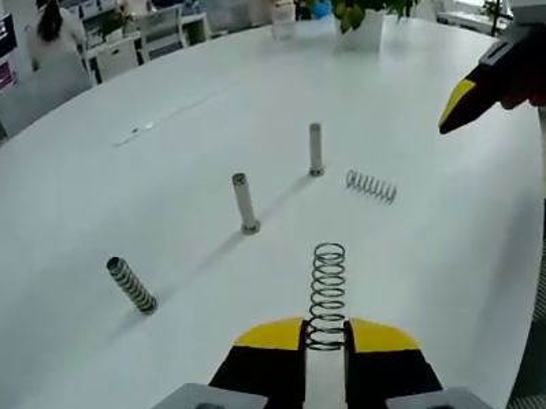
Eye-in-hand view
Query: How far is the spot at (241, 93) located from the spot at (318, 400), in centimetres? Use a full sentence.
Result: The segment joining the spot at (241, 93) and the spot at (318, 400) has a length of 50.5 centimetres.
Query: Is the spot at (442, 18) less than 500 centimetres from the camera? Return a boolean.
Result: True
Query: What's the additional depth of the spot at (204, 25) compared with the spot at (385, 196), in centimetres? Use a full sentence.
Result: The distance from the camera to the spot at (204, 25) minus the distance to the spot at (385, 196) comes out to 227.7 centimetres.
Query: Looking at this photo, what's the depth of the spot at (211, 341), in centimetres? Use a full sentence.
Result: In camera coordinates, the spot at (211, 341) has a depth of 18.9 centimetres.
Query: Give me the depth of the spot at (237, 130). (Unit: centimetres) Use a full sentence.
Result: From the lens, the spot at (237, 130) is about 40.7 centimetres away.
